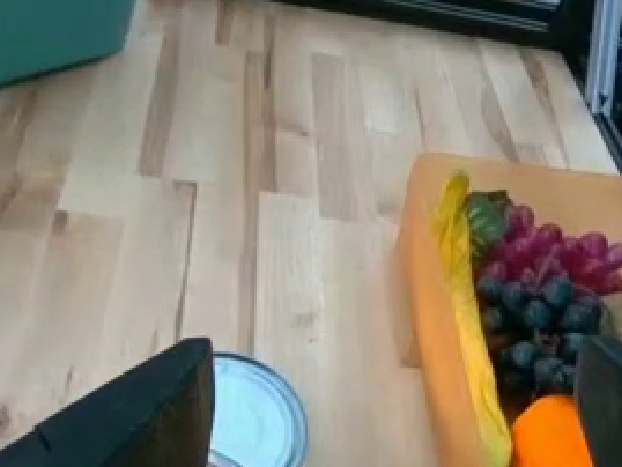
Question: I'd like the distance from the camera to pixel column 572, row 213.
Answer: 529 mm

Question: Next, the distance between pixel column 31, row 93 and pixel column 535, row 461.
Answer: 434 mm

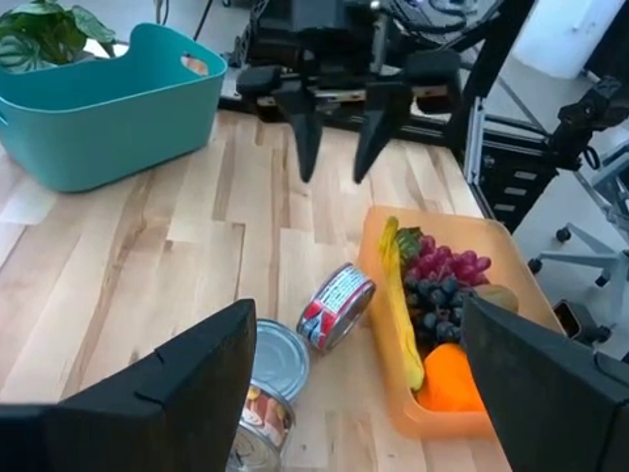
Question: I'd like the distance from the camera to pixel column 70, row 447.
Answer: 40 mm

Question: Next, the distance between pixel column 89, row 231 and pixel column 273, row 197.
Answer: 229 mm

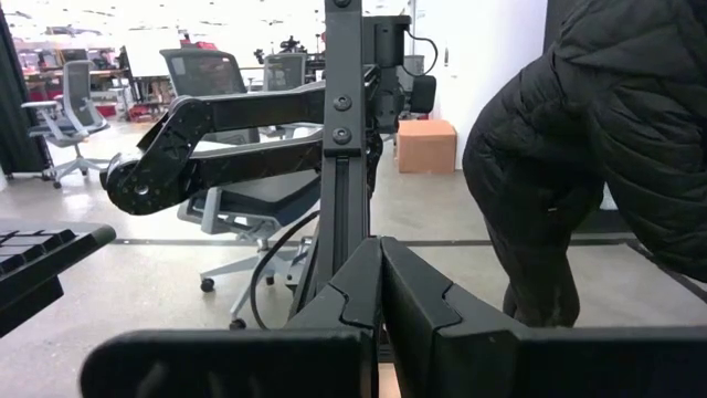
Question: I'd like the distance from the camera to pixel column 94, row 368.
Answer: 34 mm

Question: Next, the distance between pixel column 94, row 368 and pixel column 339, row 257.
Answer: 155 mm

